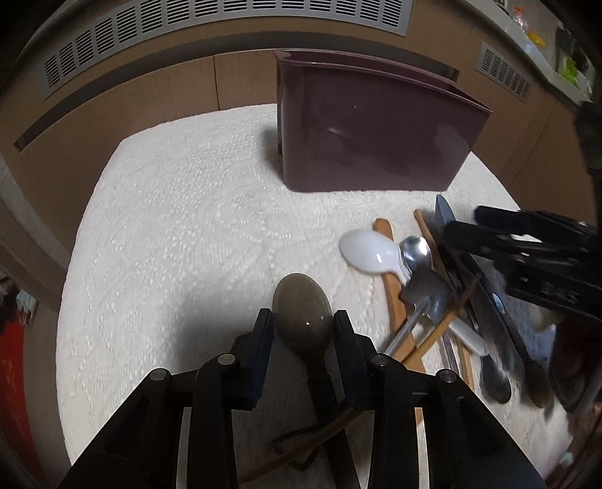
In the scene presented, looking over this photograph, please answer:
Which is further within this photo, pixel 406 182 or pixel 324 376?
pixel 406 182

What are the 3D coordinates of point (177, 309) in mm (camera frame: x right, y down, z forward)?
(-76, 34, 125)

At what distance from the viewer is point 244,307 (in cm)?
13.0

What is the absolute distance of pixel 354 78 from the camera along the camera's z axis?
0.345 feet

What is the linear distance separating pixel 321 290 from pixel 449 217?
0.119 meters

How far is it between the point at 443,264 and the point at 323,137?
12.8 centimetres

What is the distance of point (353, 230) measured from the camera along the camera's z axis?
164mm

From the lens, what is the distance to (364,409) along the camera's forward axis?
6.4cm

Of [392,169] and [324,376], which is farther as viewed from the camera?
[392,169]

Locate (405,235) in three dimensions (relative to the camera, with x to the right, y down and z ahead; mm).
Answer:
(82, -15, 168)

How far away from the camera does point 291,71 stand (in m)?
0.103

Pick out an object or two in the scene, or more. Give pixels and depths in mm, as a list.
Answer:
- brown spoon [302, 312]: 117 mm
- steel spoon [415, 251]: 151 mm
- white plastic spoon [371, 253]: 150 mm
- maroon caddy [369, 139]: 147 mm

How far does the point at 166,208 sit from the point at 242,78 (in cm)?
23.1

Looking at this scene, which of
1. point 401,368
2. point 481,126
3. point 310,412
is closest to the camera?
point 401,368

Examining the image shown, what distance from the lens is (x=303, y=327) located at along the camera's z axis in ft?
0.371

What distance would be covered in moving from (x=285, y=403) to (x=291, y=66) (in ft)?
0.606

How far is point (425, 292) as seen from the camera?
131 mm

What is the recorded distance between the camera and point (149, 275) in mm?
135
